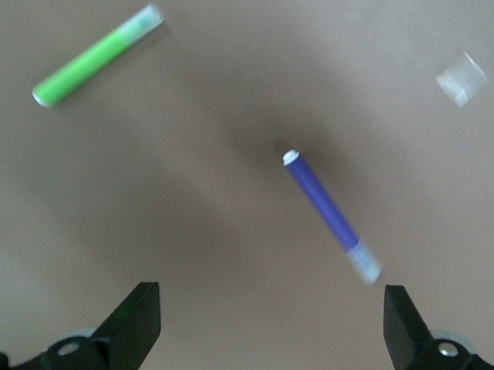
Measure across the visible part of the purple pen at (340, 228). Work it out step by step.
Real span: about 13.9 cm
Edge pixels: (288, 152), (376, 279)
Apparent span = sqrt((376 - 288)^2 + (279 - 152)^2) = 155 px
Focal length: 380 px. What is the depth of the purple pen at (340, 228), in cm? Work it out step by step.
Distance = focal length * real span / apparent span = 380 * 13.9 / 155 = 34.1 cm
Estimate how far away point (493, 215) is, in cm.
31.0
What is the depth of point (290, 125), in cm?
31.0
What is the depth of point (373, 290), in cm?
33.9
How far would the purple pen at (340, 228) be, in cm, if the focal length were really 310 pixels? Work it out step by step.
Distance = focal length * real span / apparent span = 310 * 13.9 / 155 = 27.8 cm
